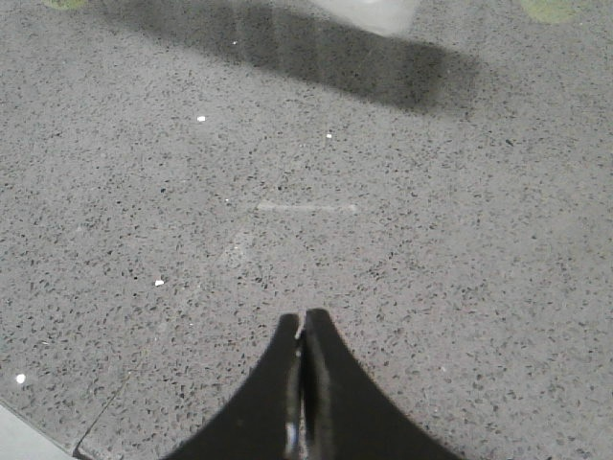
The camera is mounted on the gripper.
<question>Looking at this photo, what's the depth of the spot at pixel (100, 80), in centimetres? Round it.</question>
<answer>37 cm.</answer>
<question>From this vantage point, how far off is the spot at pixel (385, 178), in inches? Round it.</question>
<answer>Roughly 12 in from the viewpoint.</answer>
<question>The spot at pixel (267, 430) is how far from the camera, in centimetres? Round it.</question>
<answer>I'd say 7 cm.</answer>
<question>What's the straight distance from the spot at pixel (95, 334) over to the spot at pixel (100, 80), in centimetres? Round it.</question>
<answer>Looks like 22 cm.</answer>
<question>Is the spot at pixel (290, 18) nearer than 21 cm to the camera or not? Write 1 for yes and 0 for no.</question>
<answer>0</answer>
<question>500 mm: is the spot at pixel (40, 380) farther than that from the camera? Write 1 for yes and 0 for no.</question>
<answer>0</answer>
